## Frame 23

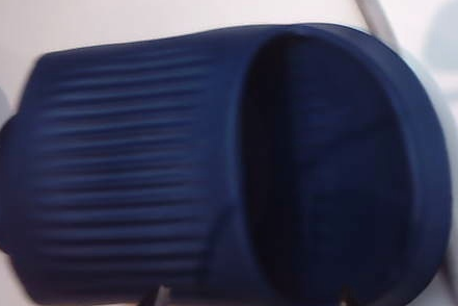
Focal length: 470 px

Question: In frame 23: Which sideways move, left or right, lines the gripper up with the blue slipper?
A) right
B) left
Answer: A

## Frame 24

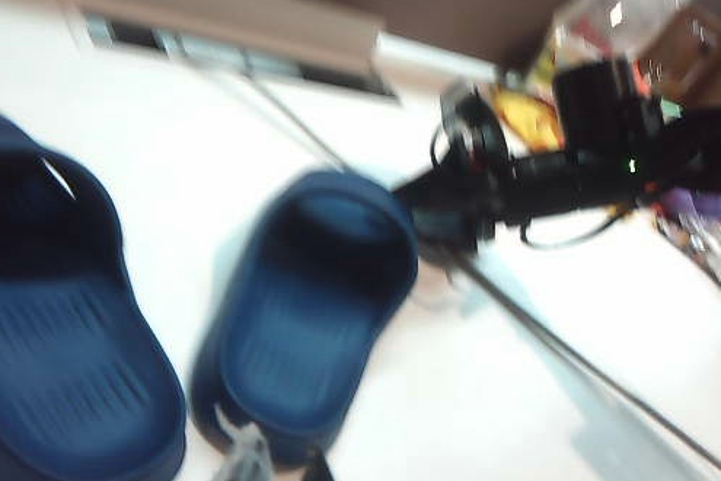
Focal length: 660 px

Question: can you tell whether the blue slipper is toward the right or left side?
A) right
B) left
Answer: B

